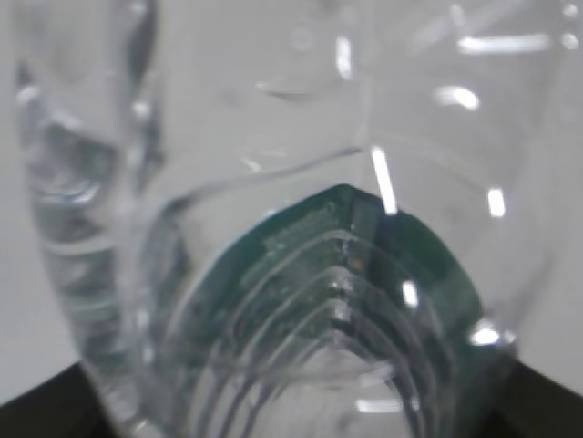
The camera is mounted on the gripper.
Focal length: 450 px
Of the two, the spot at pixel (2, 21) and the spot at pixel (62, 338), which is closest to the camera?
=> the spot at pixel (2, 21)
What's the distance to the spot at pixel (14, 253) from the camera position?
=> around 250mm
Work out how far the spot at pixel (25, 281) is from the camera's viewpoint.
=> around 261mm
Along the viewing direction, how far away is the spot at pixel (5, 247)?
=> around 244mm
